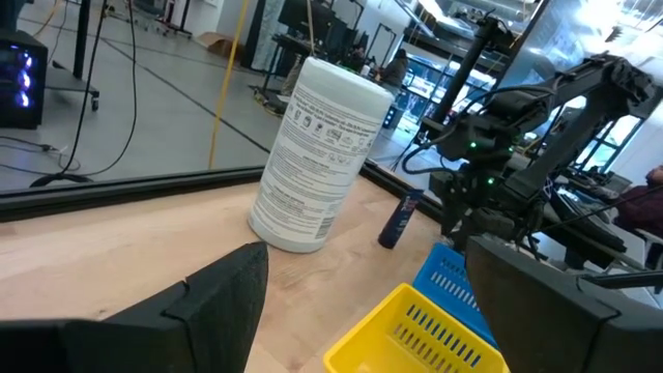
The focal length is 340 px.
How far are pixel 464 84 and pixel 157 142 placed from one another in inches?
83.36

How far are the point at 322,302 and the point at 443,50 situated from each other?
4.626 meters

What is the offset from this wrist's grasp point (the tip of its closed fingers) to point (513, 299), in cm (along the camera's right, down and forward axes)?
(3.4, 0.8, -2.8)

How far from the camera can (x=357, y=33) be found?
455.8cm

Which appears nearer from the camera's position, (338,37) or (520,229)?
(520,229)

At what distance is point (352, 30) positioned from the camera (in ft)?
14.628

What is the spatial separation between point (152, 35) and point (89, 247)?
20.525ft

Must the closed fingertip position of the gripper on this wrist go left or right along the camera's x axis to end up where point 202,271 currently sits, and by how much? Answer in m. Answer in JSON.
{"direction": "left", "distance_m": 0.042}

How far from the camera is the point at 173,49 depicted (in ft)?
17.085

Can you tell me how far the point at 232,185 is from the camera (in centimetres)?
49.3

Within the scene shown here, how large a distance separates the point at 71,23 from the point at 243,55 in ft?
8.289

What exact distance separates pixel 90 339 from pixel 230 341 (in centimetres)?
4.2

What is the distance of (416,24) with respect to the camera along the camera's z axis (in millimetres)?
4412

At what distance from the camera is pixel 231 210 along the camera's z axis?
43.2cm

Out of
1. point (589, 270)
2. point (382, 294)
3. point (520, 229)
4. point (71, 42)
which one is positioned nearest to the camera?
point (382, 294)

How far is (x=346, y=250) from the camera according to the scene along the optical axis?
0.466 m

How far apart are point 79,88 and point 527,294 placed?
305.6 centimetres

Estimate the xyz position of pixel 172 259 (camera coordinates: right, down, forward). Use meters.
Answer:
(-0.152, 0.066, 0.315)

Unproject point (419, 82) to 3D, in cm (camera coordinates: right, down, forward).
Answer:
(111.0, -140.8, 438.1)

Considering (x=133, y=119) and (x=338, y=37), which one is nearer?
(x=133, y=119)

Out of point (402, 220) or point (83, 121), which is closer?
point (402, 220)

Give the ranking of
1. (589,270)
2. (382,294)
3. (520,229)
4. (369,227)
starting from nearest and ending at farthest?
(382,294), (369,227), (520,229), (589,270)

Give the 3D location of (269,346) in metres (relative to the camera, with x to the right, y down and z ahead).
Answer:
(-0.053, 0.129, 0.275)

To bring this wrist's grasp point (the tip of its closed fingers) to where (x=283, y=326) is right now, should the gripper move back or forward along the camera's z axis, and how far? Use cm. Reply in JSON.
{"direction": "forward", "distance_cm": 19.0}

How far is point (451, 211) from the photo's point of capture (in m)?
0.618

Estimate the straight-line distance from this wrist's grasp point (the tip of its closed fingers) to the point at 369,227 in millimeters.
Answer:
458

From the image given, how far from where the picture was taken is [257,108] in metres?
4.370
